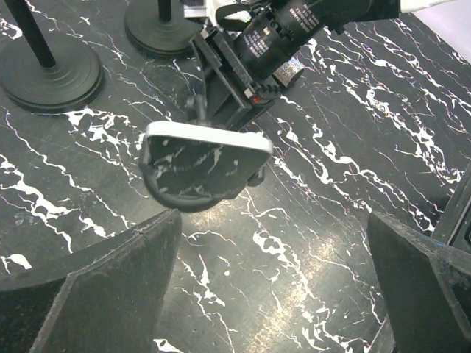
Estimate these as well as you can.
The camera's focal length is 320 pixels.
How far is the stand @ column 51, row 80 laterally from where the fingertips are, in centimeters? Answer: 26.7 left
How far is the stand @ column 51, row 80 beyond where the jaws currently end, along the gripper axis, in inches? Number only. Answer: 9.6
